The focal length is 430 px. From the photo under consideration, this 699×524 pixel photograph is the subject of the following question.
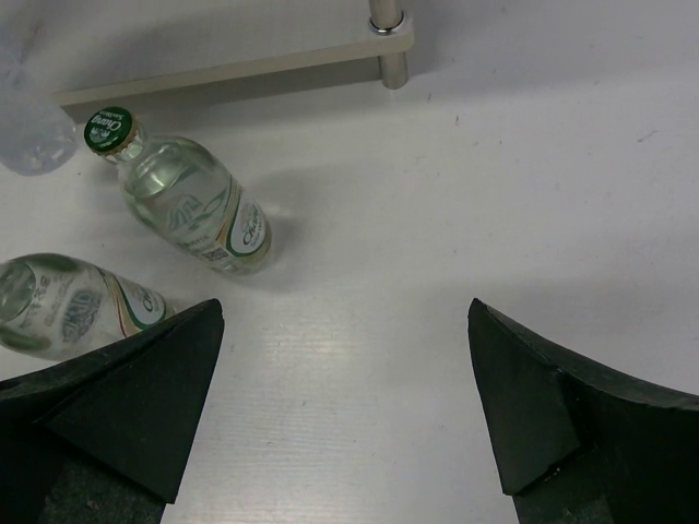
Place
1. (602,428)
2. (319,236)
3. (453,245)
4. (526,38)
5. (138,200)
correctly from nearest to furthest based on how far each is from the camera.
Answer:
(602,428) → (138,200) → (453,245) → (319,236) → (526,38)

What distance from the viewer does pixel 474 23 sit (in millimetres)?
408

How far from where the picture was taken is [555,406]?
0.266ft

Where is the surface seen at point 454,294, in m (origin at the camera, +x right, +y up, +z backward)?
(0.073, -0.026, -0.324)

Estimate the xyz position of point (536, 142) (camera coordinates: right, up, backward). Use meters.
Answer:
(0.148, 0.097, -0.354)

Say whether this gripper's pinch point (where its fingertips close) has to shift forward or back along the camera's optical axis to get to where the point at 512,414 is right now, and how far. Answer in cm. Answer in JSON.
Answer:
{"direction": "back", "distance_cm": 4.5}

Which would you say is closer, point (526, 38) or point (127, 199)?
point (127, 199)

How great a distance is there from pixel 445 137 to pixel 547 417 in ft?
1.050

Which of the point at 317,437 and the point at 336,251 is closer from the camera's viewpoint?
the point at 317,437

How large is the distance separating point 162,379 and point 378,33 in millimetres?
322

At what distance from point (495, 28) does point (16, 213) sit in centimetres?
50.7

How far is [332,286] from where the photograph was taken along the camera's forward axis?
344 mm

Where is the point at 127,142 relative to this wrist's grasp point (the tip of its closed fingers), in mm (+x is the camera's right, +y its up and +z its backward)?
(-113, 78, -69)

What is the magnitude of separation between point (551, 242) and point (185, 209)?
259mm

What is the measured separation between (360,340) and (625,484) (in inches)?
10.51

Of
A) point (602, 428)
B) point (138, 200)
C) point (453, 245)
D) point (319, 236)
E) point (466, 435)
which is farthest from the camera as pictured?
point (319, 236)

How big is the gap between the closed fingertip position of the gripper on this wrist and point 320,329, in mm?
189

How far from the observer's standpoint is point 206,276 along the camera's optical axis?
14.45 inches

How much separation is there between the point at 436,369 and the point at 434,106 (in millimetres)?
229

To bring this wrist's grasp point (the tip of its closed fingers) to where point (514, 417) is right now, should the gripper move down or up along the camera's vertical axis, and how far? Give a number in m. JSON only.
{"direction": "down", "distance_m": 0.020}

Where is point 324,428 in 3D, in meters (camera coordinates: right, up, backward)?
(-0.024, -0.122, -0.308)

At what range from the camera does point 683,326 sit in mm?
287

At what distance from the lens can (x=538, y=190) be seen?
33.9 cm

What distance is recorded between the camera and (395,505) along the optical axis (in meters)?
0.283

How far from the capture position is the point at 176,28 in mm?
386

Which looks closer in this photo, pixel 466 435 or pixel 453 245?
pixel 466 435

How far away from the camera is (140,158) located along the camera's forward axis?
0.756 feet
